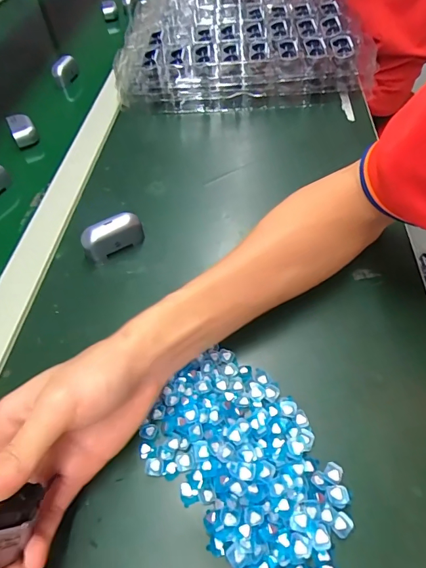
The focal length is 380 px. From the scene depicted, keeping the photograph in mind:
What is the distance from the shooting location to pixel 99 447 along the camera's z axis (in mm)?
242

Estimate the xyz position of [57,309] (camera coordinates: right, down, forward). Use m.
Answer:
(-0.140, 0.023, 0.341)

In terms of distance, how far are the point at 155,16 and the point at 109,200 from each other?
1.404 feet

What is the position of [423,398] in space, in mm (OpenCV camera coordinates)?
(149, 81, 278)

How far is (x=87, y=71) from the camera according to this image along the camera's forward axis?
2.942ft

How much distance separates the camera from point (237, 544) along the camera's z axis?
0.743ft

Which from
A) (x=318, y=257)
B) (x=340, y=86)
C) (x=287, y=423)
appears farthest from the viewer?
(x=340, y=86)

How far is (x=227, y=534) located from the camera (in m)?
0.230

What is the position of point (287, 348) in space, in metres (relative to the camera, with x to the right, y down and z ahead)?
(0.059, 0.051, 0.309)

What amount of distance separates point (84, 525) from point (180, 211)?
296 millimetres

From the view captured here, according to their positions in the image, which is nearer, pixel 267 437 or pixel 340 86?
pixel 267 437

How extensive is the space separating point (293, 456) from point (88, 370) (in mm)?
143

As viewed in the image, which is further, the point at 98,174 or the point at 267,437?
the point at 98,174

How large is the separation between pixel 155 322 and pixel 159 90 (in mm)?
395

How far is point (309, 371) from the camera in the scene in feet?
0.969

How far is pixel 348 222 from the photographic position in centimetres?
30.4

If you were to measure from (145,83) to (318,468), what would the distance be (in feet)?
1.655

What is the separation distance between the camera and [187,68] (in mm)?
506

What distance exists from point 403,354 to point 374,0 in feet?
2.295

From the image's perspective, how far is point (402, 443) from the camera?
10.31 inches

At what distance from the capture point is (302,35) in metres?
0.546

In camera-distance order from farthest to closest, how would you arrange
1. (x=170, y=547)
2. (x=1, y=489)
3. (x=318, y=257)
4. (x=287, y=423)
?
(x=318, y=257)
(x=287, y=423)
(x=170, y=547)
(x=1, y=489)

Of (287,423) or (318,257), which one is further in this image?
(318,257)
